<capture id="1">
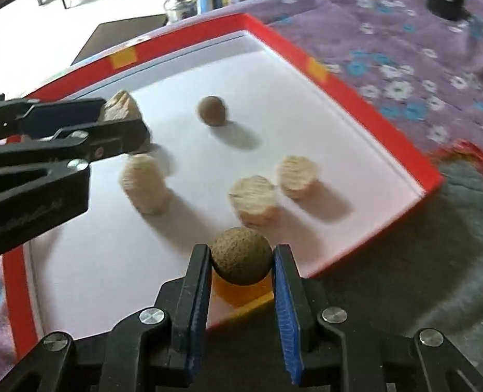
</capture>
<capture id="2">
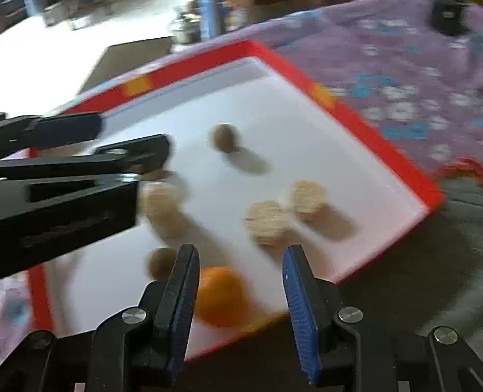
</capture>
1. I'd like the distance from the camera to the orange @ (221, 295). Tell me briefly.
Maybe 5.9 inches.
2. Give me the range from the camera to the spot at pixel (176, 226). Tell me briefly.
Roughly 7.9 inches from the viewpoint.
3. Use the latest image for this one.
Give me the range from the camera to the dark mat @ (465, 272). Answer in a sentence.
It's 6.8 inches away.
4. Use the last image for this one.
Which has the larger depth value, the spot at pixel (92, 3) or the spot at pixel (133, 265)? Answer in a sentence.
That's the spot at pixel (92, 3).
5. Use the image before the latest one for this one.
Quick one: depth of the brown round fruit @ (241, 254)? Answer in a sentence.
I'd estimate 4.4 inches.
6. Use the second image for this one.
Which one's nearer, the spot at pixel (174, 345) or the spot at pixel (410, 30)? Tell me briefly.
Looks like the spot at pixel (174, 345).
